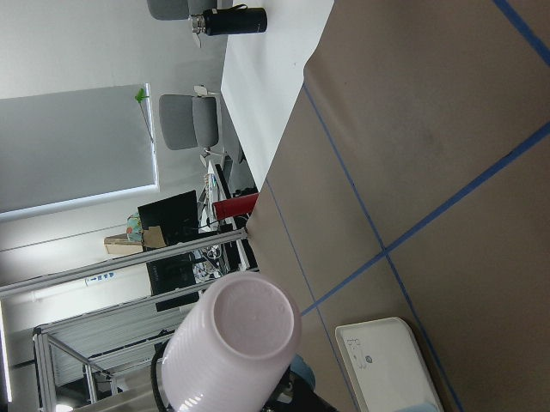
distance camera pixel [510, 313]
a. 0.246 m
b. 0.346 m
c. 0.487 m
c
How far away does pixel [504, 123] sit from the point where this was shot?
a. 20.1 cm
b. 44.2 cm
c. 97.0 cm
b
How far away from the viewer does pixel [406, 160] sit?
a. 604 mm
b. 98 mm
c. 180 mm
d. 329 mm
a
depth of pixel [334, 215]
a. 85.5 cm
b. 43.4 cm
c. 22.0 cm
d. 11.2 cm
a
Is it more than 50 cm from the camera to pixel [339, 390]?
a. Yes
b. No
a
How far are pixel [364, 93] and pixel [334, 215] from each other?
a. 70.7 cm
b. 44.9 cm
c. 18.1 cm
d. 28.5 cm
d
